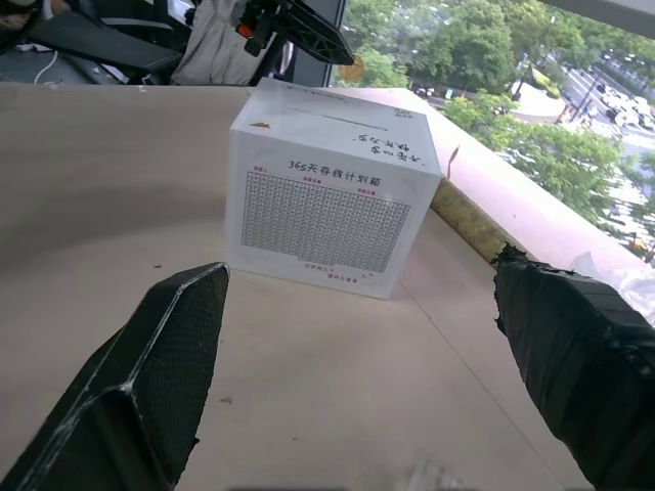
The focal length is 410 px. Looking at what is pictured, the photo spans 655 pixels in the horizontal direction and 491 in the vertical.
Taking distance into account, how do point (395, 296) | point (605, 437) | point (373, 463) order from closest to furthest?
1. point (605, 437)
2. point (373, 463)
3. point (395, 296)

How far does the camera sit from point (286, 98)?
1.139ft

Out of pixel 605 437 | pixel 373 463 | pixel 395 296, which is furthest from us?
pixel 395 296

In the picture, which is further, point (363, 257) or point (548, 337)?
point (363, 257)

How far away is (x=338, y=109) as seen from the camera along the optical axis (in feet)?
1.14

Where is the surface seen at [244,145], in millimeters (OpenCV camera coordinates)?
(-57, -73, 294)

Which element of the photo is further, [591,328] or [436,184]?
[436,184]

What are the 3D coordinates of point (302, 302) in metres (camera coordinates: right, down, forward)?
(-0.018, 0.050, 0.362)

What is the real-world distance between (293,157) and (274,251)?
3.38 inches

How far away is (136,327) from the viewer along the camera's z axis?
66 millimetres

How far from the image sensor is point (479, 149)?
0.68 meters

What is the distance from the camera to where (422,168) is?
0.30 m

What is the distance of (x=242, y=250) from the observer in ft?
1.13

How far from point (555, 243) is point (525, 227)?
0.04 meters

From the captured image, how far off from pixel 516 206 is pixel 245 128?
41.3 cm

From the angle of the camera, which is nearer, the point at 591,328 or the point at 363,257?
the point at 591,328

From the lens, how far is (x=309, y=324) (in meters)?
0.35

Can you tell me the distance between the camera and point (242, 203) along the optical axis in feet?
1.05

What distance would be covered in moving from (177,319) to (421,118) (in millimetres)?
347

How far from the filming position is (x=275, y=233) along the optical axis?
332 millimetres

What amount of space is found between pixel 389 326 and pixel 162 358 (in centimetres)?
31.5

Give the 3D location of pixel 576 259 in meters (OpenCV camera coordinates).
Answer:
(0.294, 0.015, 0.464)
